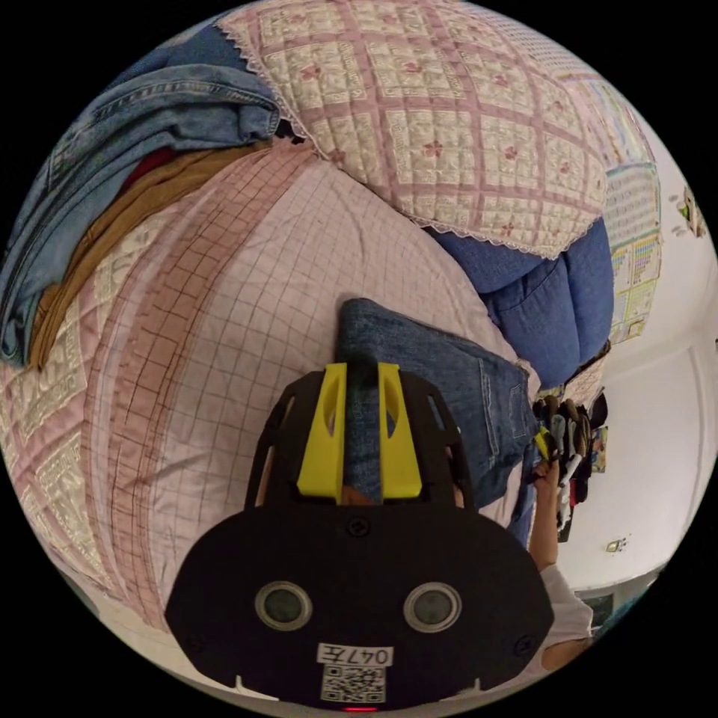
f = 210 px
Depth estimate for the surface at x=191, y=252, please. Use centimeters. ~14.3 cm
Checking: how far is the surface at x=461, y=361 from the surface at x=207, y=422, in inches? ~15.7 in
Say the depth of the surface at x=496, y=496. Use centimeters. ~38.0 cm
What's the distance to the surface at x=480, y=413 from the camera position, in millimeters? ~400 mm
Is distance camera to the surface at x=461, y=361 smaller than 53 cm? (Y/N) Y
